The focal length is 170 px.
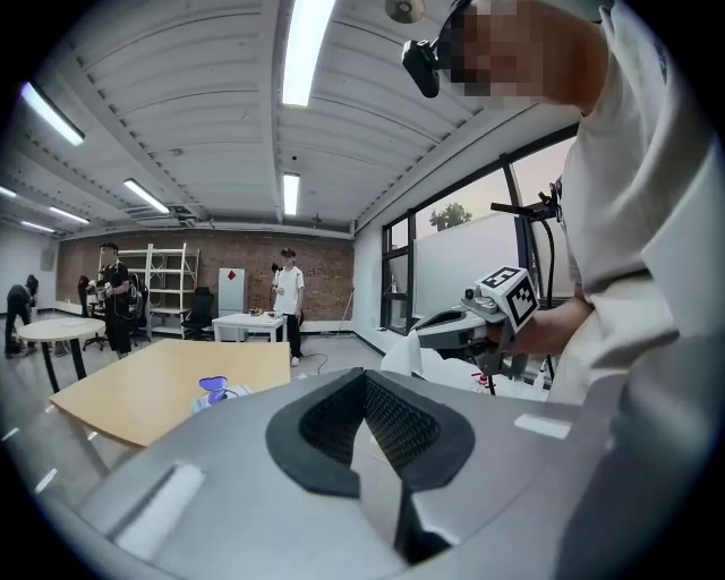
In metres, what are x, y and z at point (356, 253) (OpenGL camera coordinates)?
(-0.170, 0.941, -4.503)

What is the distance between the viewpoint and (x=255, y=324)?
5.703 ft

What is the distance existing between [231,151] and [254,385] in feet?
8.98

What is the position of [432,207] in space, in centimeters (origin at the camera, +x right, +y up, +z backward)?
(109.8, 127.2, -244.0)

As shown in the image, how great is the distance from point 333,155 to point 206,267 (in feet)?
12.51

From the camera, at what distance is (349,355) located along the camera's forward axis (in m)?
3.05

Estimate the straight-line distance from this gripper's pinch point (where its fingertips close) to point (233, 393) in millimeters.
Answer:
685

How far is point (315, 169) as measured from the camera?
2164 mm

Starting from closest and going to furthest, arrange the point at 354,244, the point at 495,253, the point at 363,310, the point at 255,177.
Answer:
the point at 495,253, the point at 255,177, the point at 363,310, the point at 354,244

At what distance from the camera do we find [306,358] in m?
2.74

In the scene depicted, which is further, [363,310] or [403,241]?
[363,310]

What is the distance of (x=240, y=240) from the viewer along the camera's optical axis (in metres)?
3.55

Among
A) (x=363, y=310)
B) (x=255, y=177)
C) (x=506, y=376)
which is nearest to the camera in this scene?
(x=506, y=376)

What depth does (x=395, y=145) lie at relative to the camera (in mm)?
1705

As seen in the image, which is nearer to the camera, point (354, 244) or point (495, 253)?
point (495, 253)

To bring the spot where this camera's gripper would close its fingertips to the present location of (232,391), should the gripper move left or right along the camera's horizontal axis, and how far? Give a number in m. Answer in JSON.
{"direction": "left", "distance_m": 0.487}

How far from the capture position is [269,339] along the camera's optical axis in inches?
136.38

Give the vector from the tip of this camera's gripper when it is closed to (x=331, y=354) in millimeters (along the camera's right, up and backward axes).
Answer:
(-594, -1182, -2937)

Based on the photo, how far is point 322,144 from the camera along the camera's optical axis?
5.545 feet

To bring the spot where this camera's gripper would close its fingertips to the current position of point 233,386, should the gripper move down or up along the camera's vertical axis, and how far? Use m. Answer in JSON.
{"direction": "down", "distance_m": 0.371}

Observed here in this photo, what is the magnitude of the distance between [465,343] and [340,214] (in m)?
4.05

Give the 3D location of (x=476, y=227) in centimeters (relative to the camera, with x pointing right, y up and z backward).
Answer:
(133.1, 71.7, -172.0)

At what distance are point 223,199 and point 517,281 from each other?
4342 mm

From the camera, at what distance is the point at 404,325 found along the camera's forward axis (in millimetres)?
3166

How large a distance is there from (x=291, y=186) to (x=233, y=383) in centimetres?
234.8

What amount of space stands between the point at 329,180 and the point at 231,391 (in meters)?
2.91

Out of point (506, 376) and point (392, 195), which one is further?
point (392, 195)
